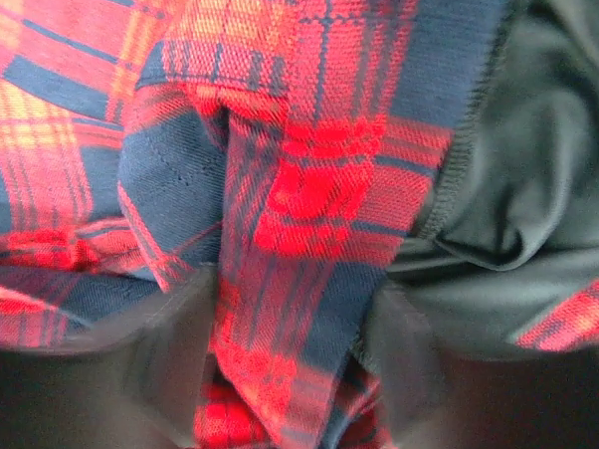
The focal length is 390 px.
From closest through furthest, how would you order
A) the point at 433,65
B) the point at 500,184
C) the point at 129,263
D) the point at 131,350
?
the point at 131,350 → the point at 433,65 → the point at 500,184 → the point at 129,263

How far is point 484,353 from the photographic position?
0.066 meters

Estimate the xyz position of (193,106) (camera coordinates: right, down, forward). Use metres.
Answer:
(-0.030, -0.034, 0.110)

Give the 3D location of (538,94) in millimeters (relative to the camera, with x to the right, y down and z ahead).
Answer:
(69, -38, 113)

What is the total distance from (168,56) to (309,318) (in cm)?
8.5

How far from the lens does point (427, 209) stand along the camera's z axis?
0.425 feet

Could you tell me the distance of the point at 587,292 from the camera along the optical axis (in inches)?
5.00

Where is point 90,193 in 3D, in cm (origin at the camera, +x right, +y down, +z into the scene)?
(-9.6, -1.4, 17.8)

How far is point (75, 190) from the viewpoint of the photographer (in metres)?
0.179

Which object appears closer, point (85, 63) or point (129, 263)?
point (85, 63)

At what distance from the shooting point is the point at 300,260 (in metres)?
0.113

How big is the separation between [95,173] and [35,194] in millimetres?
35

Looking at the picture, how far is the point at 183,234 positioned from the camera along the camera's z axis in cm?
12.8

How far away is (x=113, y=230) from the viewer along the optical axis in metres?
0.175

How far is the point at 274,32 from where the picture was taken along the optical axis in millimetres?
96

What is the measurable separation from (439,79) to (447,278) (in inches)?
2.87

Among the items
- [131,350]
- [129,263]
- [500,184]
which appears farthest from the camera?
[129,263]

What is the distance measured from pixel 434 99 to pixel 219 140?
61 mm

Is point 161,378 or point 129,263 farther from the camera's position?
point 129,263

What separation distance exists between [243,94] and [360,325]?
0.277 ft

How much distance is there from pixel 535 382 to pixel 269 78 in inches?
3.27

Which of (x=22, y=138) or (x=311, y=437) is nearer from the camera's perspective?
(x=311, y=437)

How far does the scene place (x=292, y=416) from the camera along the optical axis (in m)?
0.135
